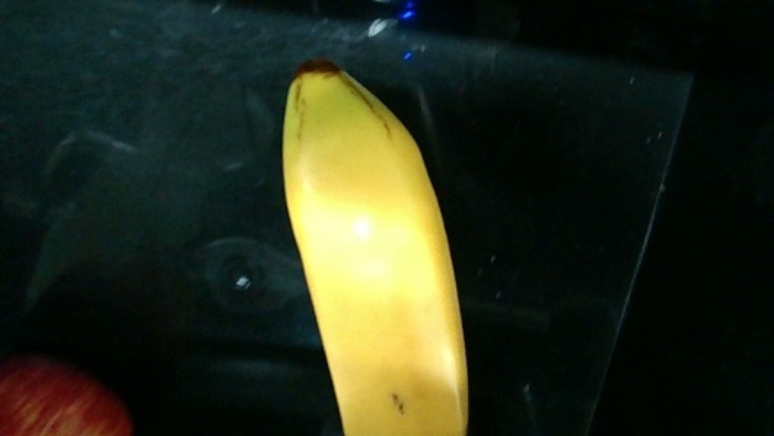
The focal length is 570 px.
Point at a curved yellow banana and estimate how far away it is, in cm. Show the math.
Position in the image: (368, 229)
Opposite edges: (318, 321), (456, 299)
Size in the image = sqrt((456 - 318)^2 + (321 - 299)^2) = 140 px
Actual size: about 3.2 cm
Distance = focal length * actual size / size in the image = 570 * 3.2 / 140 = 13.0 cm
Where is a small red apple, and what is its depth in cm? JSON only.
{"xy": [54, 430], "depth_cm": 18.5}
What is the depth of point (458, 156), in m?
0.20
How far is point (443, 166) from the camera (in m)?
0.20
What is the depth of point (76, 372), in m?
0.21
